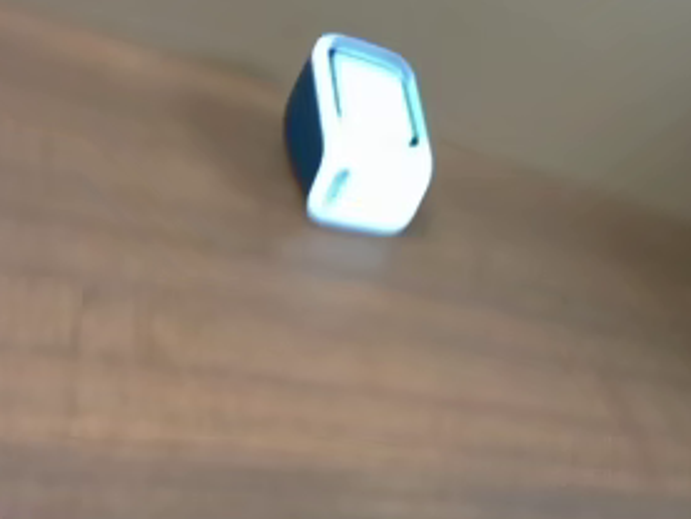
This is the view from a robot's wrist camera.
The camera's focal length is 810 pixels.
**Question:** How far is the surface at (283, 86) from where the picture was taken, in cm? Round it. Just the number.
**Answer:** 70

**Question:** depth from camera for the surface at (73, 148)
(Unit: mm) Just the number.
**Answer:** 516

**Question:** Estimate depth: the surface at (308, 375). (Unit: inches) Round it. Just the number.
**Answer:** 18

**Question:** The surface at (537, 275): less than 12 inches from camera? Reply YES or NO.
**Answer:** NO

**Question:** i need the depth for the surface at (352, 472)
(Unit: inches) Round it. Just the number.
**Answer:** 17

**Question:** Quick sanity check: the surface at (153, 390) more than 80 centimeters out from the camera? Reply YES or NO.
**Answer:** NO

